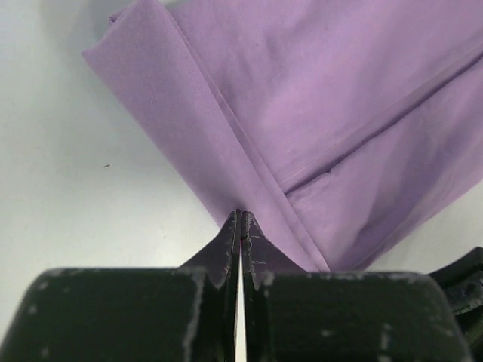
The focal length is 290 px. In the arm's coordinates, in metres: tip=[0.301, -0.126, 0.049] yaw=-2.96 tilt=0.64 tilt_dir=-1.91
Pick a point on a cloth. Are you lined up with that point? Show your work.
Cloth: pixel (326, 117)
Going straight down, the gripper lands at: (231, 204)
Error right in the image ≈ 0.070 m
Error up in the image ≈ 0.042 m
Image right, in the arm's axes = (cos(yaw), sin(yaw)) = (cos(-2.96), sin(-2.96)) = (-0.984, -0.181)
Image up, in the arm's axes = (-sin(yaw), cos(yaw)) = (0.181, -0.984)
Move = error right × image right + error up × image up = 0.070 × (-0.984, -0.181) + 0.042 × (0.181, -0.984) = (-0.061, -0.054) m
Goal = tip + move = (0.301, -0.126) + (-0.061, -0.054) = (0.240, -0.180) m
Distance to move = √((-0.061)² + (-0.054)²) = 0.081 m
Lined up (within 0.02 m)? 0.081 ≥ 0.02, so no
